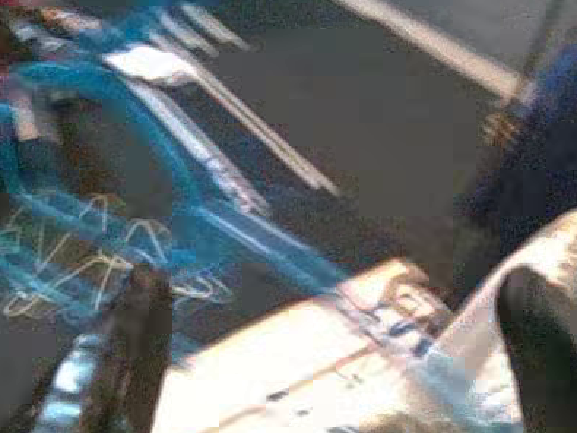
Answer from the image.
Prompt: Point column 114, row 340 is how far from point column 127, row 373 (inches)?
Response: 0.2 inches.

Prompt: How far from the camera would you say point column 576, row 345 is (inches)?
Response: 3.2 inches.

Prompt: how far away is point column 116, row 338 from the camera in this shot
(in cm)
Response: 8.3 centimetres.

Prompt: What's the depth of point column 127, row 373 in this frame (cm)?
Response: 7.9 centimetres.

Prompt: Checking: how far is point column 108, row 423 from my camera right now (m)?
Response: 0.073 metres.

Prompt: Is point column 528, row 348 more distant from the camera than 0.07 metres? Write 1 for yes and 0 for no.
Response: 1

